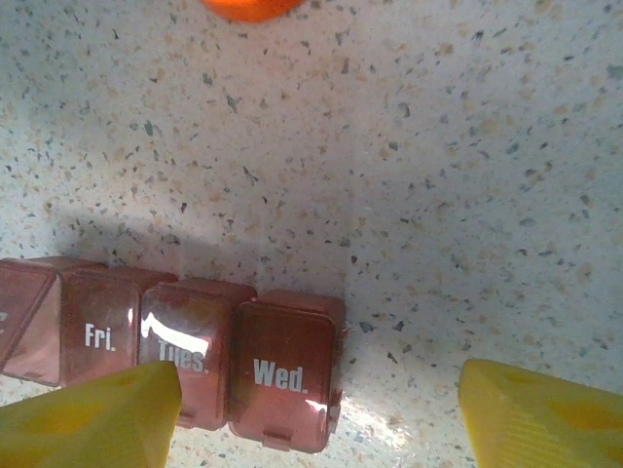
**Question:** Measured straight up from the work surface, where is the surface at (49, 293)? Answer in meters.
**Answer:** 0.023

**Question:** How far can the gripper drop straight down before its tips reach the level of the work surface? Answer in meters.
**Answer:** 0.027

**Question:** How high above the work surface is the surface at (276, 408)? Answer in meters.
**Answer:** 0.021

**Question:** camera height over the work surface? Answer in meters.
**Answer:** 0.115

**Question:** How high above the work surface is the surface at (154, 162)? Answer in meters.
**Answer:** 0.000

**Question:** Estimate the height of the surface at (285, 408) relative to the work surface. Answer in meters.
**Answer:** 0.021

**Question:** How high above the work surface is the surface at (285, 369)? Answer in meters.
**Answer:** 0.021

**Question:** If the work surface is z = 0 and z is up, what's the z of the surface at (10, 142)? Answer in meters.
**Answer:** 0.000

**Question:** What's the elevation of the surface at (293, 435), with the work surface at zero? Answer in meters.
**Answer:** 0.019

